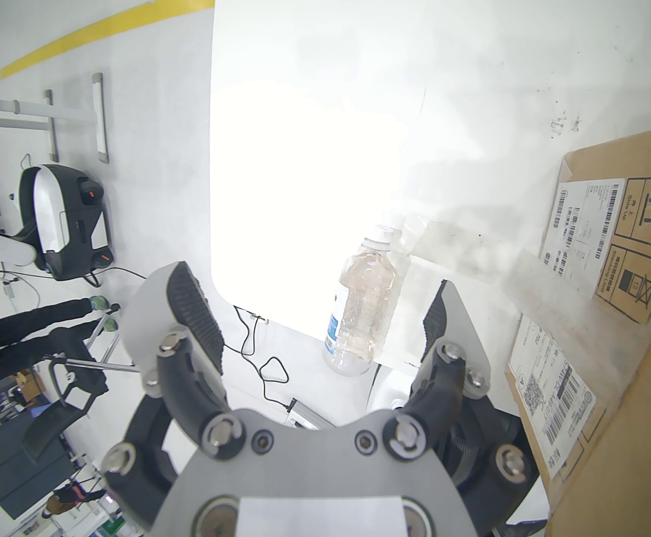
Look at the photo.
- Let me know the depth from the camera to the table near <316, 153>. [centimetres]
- 29 cm
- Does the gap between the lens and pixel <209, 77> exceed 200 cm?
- No
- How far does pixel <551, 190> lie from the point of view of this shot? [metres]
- 0.21 m
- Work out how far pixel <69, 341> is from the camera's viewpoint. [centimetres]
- 125 cm
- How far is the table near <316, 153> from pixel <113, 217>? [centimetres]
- 175 cm
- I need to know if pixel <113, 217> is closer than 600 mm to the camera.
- No
